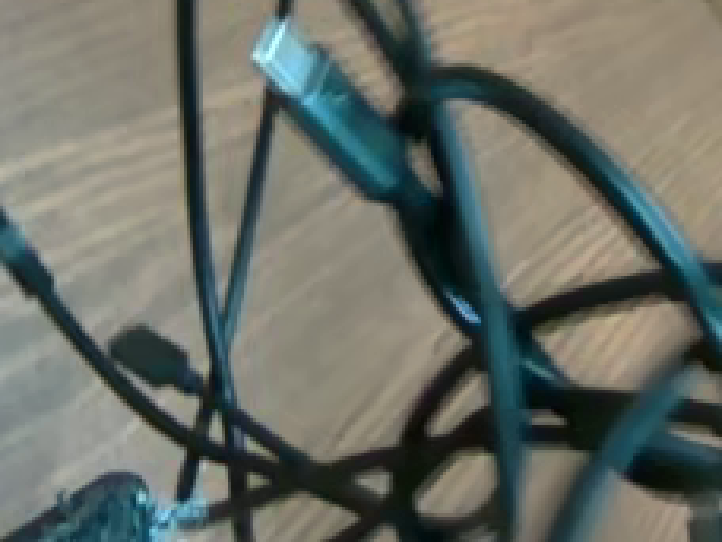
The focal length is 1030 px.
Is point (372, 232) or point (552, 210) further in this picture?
point (552, 210)

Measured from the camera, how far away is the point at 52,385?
16.21 inches

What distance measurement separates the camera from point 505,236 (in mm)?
583

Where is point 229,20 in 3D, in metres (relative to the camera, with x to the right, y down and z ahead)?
(-0.064, -0.125, 0.522)

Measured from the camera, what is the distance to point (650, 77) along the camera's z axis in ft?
2.42

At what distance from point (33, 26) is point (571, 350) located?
1.056 feet

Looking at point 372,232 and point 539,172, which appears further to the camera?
point 539,172

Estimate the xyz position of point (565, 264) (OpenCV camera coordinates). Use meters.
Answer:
(0.122, -0.004, 0.605)

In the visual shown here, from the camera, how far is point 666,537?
57.0 centimetres

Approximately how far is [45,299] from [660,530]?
0.35m

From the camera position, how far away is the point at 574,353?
58.1cm

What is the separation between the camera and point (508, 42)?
64.9cm

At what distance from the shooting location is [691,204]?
0.71m

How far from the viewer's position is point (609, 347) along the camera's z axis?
601 mm

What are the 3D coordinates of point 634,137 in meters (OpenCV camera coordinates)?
(0.192, -0.092, 0.697)

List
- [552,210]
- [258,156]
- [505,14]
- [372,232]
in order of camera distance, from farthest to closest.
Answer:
[505,14] > [552,210] > [372,232] > [258,156]

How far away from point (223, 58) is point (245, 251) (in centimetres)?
10.8

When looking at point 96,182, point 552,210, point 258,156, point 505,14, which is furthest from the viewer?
point 505,14

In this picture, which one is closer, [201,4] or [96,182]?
[96,182]

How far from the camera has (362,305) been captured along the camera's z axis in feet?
1.67

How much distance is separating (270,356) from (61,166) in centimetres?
11.8

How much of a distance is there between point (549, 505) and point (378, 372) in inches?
4.54

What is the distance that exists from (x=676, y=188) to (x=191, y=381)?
0.40 m
